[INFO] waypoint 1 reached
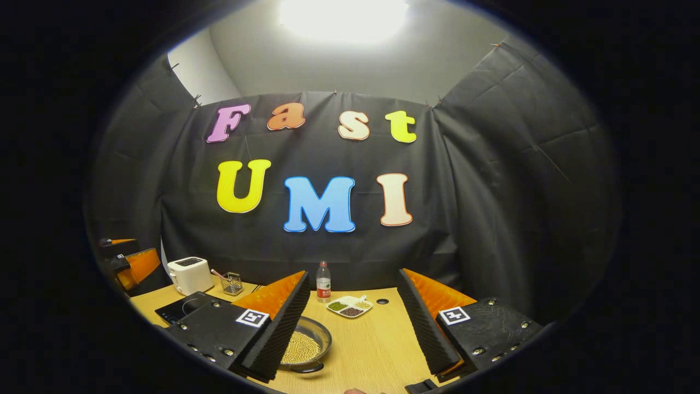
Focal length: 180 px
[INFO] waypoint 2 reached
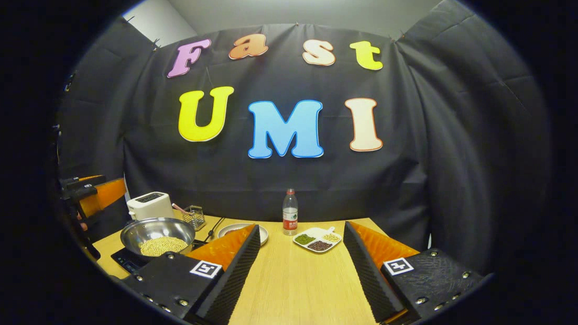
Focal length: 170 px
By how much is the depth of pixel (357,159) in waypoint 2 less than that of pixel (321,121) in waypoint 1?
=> 207 mm
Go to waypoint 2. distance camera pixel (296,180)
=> 751 mm
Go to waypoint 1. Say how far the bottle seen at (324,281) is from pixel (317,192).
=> 473 mm
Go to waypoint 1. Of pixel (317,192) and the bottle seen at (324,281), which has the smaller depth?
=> The bottle seen at (324,281)
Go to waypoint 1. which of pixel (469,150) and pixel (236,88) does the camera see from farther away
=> Pixel (236,88)
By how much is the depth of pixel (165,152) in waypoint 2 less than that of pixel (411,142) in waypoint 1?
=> 172 mm
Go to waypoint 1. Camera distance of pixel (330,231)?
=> 813 mm
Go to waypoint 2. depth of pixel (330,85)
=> 736 mm
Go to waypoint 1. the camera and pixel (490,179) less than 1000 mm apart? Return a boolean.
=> True
